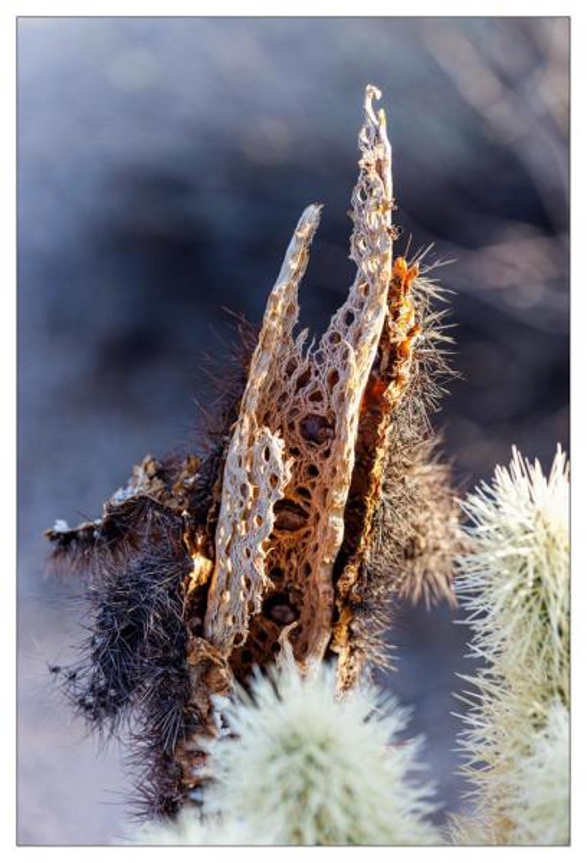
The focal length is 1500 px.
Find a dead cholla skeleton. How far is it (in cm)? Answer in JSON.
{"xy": [278, 507], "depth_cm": 41.3}
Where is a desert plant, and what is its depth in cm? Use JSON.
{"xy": [517, 656], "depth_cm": 38.9}
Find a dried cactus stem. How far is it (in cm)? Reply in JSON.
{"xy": [373, 460], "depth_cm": 40.5}
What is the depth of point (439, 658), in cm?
58.0
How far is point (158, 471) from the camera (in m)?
0.427
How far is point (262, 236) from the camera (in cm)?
52.3
